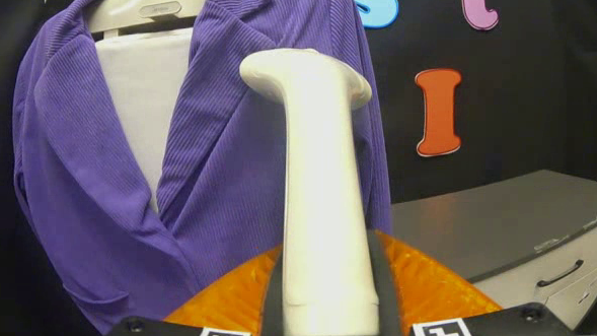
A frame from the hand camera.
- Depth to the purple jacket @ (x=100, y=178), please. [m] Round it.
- 0.29 m, roughly.
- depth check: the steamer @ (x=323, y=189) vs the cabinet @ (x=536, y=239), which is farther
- The cabinet is further away.
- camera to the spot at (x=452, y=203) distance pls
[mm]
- The spot at (x=452, y=203) sits about 644 mm away.
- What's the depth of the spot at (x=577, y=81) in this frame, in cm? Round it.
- Depth: 96 cm.
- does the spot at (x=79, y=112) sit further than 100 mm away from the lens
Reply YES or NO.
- YES
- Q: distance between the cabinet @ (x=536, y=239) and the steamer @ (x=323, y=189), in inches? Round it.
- About 19 in apart.
